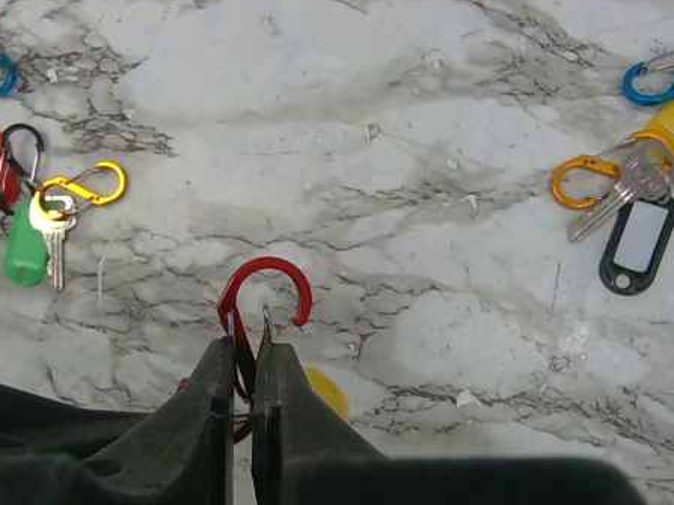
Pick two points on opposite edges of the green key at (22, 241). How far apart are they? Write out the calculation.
Actual size: about 2.1 cm
Edge pixels: (8, 240), (45, 245)
Size in the image = sqrt((45 - 8)^2 + (245 - 240)^2) = 37 px
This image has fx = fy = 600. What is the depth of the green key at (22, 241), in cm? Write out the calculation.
Depth = focal length * actual size / size in the image = 600 * 2.1 / 37 = 34.1 cm
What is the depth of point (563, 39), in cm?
27.3
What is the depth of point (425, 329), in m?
0.275
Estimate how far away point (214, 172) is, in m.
0.306
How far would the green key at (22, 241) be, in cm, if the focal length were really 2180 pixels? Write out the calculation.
Depth = focal length * actual size / size in the image = 2180 * 2.1 / 37 = 123.7 cm
